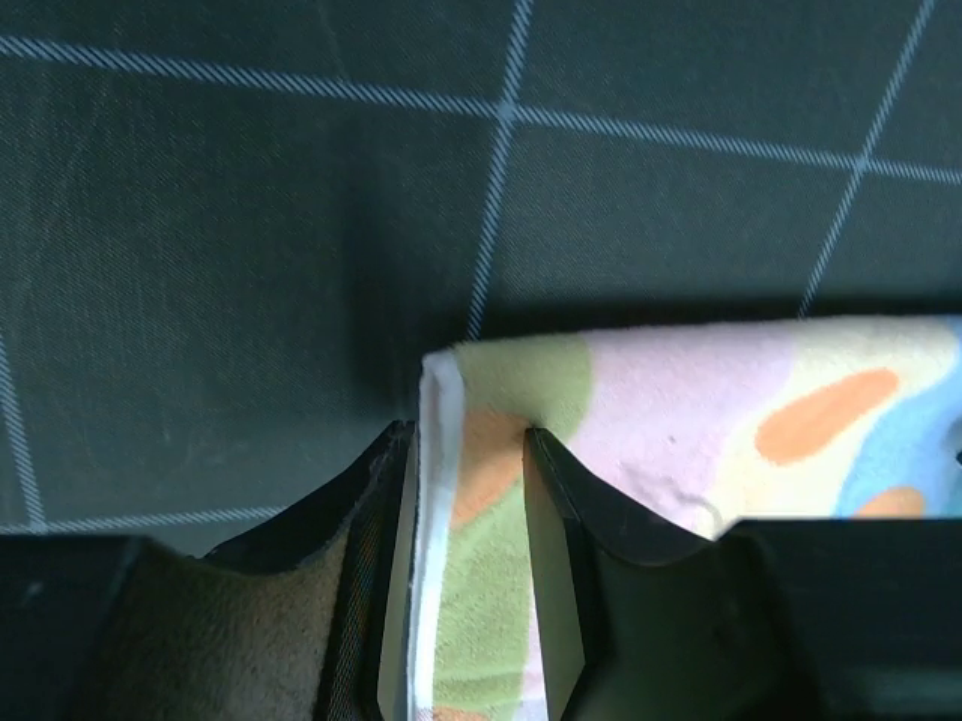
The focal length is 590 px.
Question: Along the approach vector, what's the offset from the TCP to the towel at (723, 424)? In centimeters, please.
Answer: 1.6 centimeters along the approach axis.

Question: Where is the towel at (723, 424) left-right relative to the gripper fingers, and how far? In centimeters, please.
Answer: It's 7.6 centimeters right.

